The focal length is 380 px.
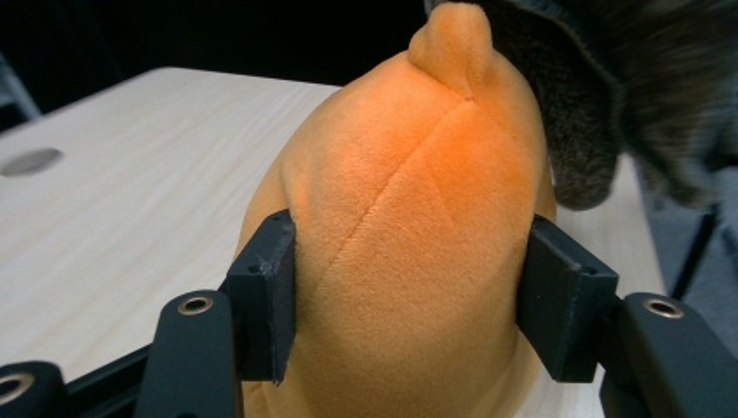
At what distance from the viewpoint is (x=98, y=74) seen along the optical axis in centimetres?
136.0

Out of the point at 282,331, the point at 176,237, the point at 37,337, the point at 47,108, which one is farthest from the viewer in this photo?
the point at 47,108

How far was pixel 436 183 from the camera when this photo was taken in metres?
0.082

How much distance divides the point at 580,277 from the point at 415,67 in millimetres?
61

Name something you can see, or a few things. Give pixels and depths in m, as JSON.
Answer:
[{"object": "toy", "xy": [409, 227], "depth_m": 0.081}]

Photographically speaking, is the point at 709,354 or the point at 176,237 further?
the point at 176,237

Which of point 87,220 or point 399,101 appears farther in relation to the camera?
point 87,220

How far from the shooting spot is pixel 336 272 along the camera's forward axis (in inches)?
3.23

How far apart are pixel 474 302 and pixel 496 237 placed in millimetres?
15

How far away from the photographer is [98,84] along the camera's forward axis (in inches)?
54.95

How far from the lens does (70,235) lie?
10.72 inches

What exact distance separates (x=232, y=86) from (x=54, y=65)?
1.422 m

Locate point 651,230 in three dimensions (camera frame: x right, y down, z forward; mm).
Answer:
(197, 15, 261)

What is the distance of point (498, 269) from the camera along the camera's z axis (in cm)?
8.3

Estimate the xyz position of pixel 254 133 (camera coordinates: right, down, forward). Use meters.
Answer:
(-0.115, -0.077, 0.381)

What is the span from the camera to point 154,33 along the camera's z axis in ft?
3.601

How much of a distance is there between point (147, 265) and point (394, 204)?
0.228 meters

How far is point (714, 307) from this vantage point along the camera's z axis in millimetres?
974
